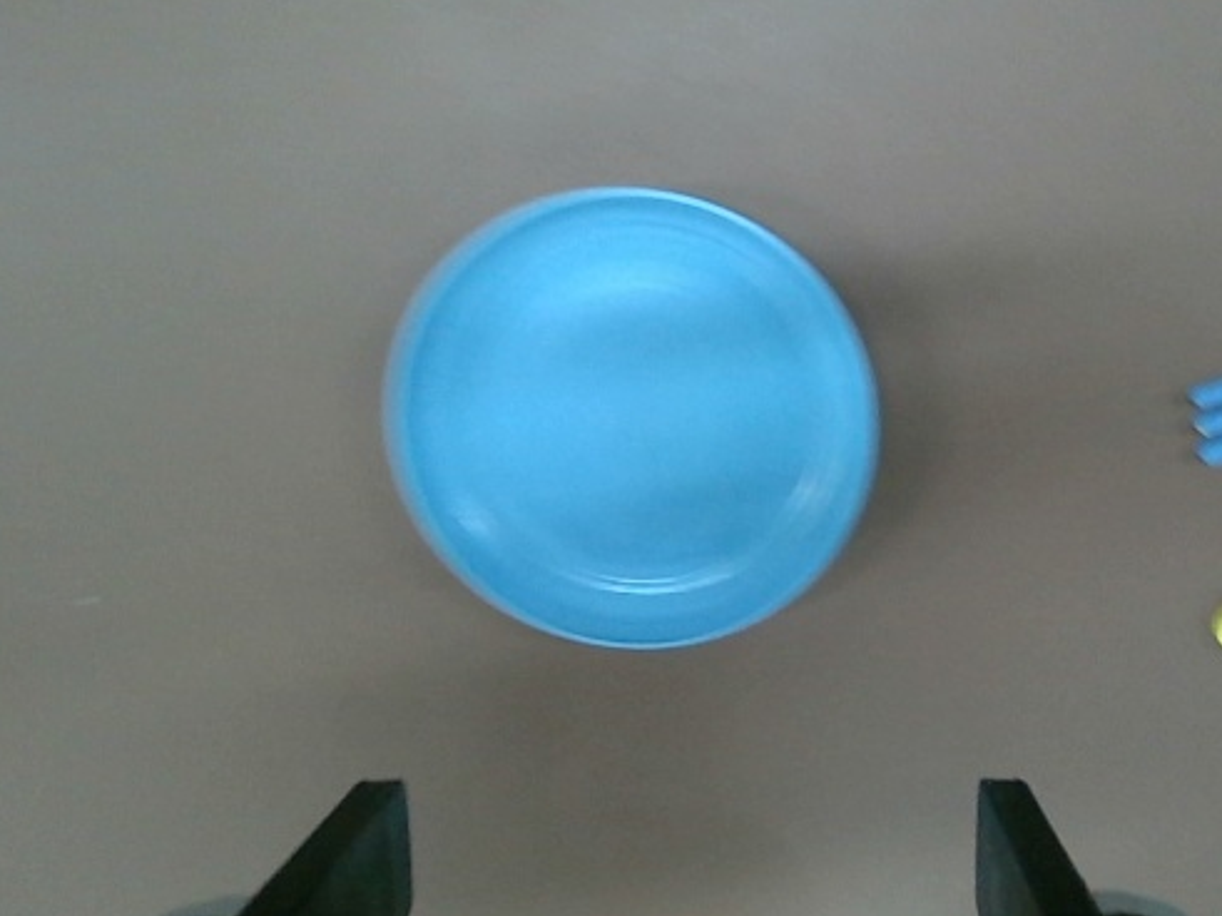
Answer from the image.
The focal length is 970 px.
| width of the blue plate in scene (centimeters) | 20.1 |
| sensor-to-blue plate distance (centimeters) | 41.4 |
